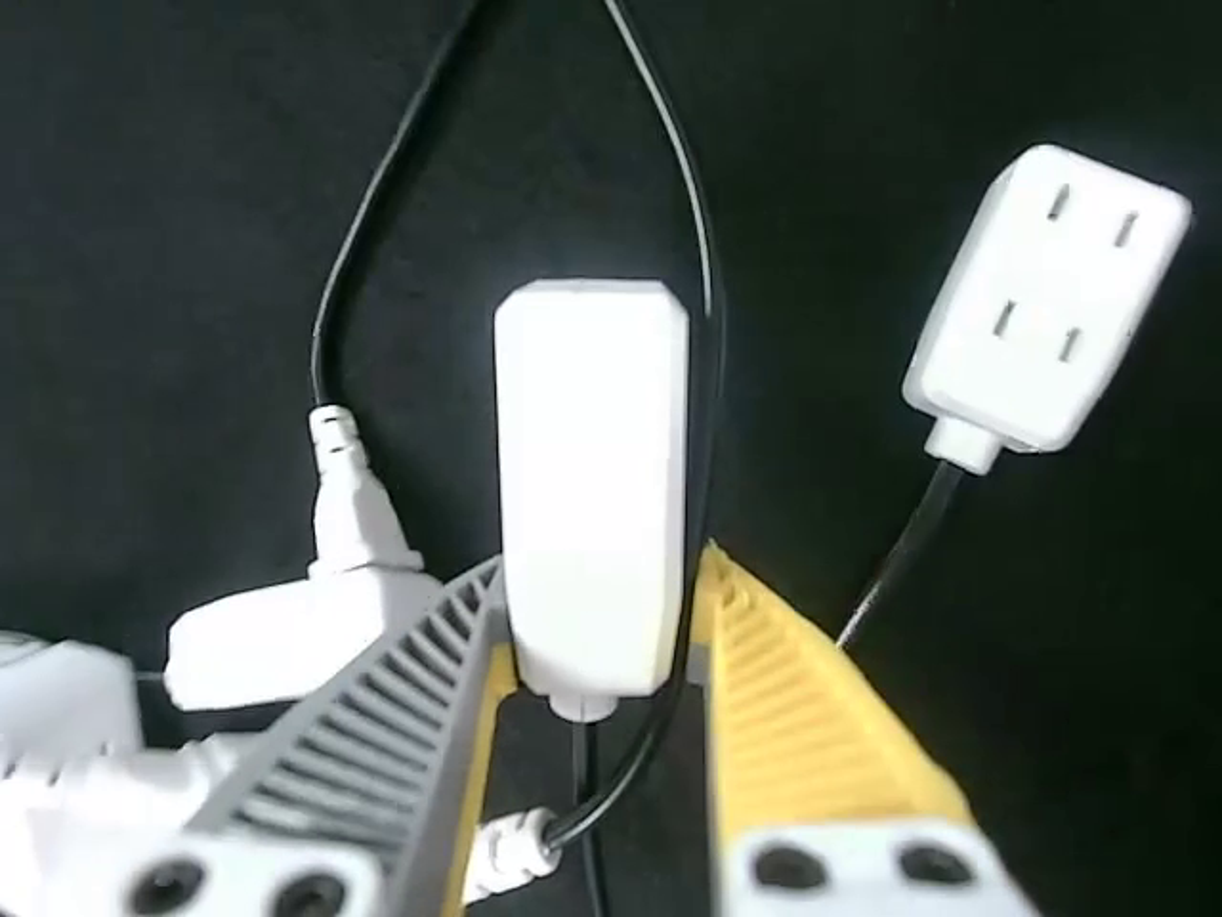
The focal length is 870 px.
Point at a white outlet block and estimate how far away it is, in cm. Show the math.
Position in the image: (1041, 308)
Endpoints: (958, 467), (1109, 166)
Apparent size = √((1109 - 958)² + (467 - 166)²) = 337 px
True size ≈ 5.8 cm
Depth = focal length · true size / apparent size = 870 · 5.8 / 337 = 15.0 cm
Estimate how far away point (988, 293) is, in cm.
15.6
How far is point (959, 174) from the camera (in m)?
0.176
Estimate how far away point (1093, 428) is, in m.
0.174
